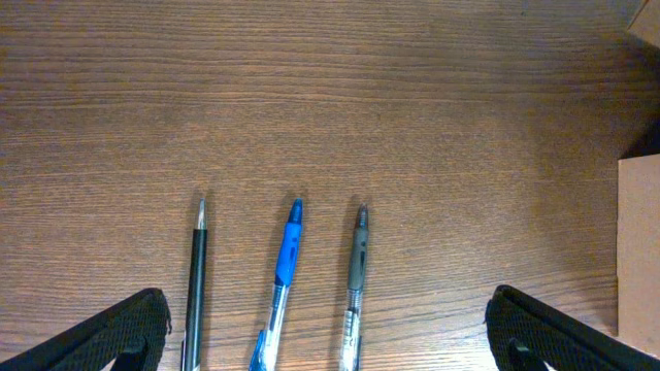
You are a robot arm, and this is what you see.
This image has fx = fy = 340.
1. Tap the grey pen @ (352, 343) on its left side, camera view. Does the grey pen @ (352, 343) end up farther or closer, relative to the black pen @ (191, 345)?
farther
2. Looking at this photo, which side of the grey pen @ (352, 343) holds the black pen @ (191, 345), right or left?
left
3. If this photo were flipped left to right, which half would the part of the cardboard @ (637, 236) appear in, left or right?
left
